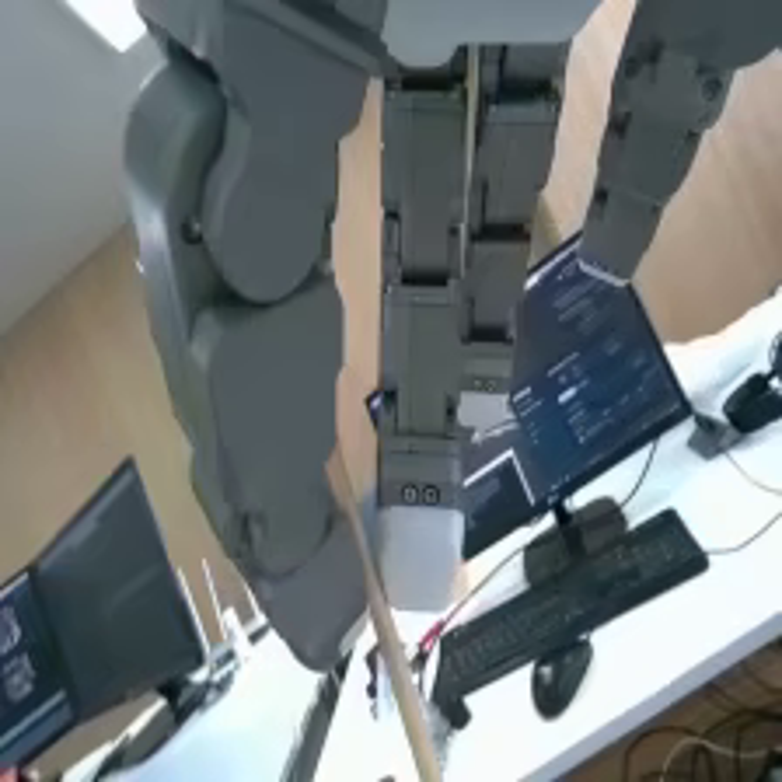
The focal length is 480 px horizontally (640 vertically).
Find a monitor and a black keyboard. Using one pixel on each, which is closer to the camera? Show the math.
Monitor: pixel (102, 619), depth ≈ 99.7 cm
Black keyboard: pixel (658, 556), depth ≈ 70.6 cm
Depths: 70.6 < 99.7
Closer to the camera: black keyboard
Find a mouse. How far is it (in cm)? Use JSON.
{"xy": [556, 675], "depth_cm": 61.3}
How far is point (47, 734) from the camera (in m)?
1.11
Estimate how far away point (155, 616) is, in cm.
91.0
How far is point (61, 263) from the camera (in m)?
2.80
